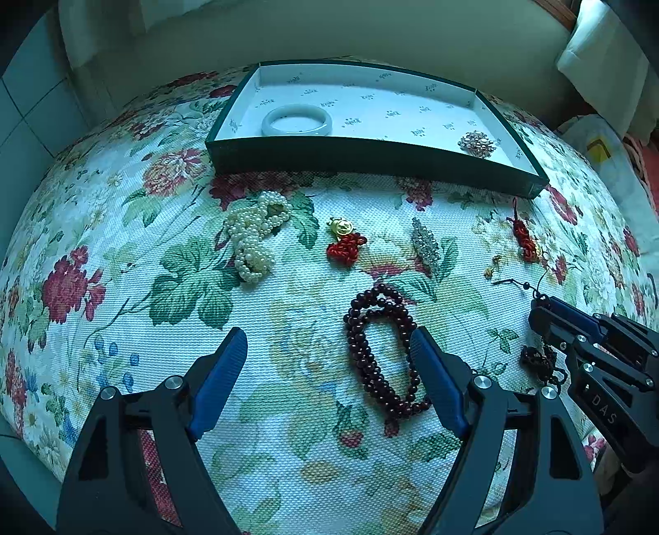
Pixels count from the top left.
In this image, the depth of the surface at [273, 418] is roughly 4.5in.
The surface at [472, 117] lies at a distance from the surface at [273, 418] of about 16.4in.
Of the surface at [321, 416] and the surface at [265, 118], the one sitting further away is the surface at [265, 118].
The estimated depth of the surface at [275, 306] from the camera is 5.7in.
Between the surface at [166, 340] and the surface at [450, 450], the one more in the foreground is the surface at [450, 450].
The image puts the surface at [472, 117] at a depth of 11.1in.
